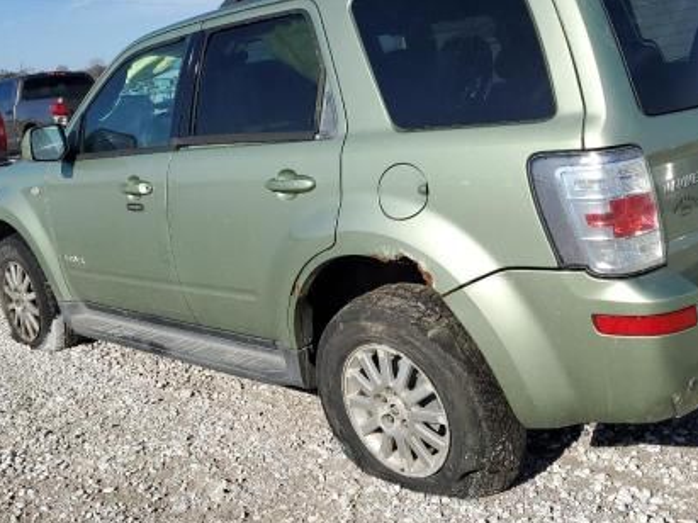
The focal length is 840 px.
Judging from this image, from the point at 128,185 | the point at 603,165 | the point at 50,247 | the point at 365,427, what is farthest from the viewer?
the point at 50,247

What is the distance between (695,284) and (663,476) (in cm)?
87

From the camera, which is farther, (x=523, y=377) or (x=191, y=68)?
(x=191, y=68)

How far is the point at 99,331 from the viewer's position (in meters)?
4.50

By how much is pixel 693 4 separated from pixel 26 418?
3530mm

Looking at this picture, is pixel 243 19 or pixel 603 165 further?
pixel 243 19

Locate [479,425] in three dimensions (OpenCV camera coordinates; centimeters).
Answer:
(44, 55, 282)

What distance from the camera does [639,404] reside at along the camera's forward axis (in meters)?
2.57

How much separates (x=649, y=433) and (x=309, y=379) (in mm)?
1387

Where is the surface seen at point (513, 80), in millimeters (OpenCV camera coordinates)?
(518, -570, 2627)

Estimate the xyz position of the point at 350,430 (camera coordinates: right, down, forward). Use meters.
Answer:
(0.01, 0.65, 3.23)

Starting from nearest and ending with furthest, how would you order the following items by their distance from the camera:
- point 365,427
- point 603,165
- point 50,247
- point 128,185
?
point 603,165 < point 365,427 < point 128,185 < point 50,247

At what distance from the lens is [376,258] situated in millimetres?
2964

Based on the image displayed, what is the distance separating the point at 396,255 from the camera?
2.86 m

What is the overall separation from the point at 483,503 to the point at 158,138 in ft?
7.16

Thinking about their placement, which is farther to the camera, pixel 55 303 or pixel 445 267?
pixel 55 303

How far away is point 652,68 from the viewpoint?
8.47ft

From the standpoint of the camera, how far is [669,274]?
8.22ft

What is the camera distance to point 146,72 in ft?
13.4

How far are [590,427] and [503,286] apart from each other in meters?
1.21

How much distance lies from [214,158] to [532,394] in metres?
1.65

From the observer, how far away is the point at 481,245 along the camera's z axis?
8.66 ft

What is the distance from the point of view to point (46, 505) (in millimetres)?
3325
